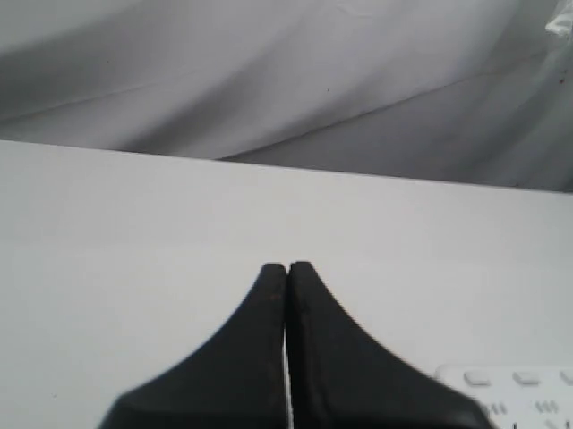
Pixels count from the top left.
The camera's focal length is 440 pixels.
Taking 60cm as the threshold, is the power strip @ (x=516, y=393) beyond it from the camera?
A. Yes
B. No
B
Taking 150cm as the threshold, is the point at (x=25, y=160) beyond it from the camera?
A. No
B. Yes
A
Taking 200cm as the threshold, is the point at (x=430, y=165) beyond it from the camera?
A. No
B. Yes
A
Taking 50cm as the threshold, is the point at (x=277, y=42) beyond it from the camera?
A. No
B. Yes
B
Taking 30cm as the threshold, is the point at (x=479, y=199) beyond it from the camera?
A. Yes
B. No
A
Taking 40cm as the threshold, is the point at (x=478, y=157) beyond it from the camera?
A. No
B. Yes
B
